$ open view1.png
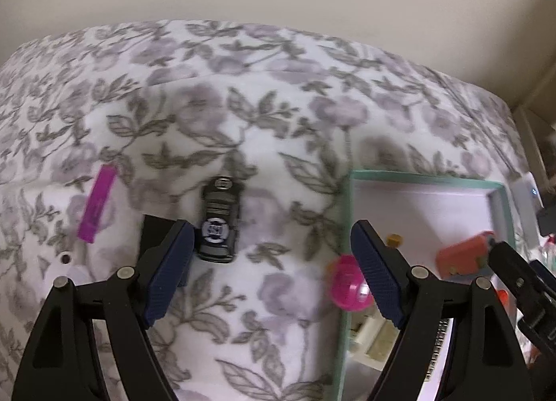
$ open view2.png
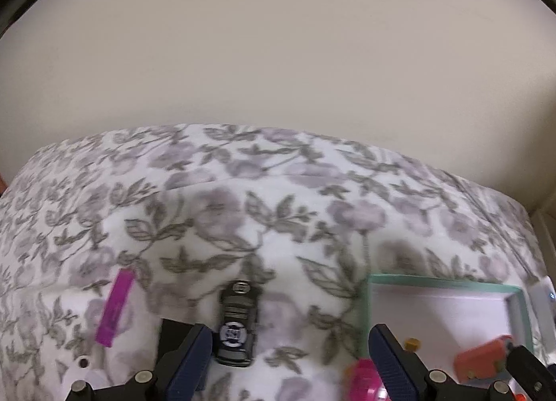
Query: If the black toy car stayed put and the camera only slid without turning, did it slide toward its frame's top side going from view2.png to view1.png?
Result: no
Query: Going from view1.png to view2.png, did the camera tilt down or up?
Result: up
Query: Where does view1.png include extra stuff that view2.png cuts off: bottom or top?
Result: bottom
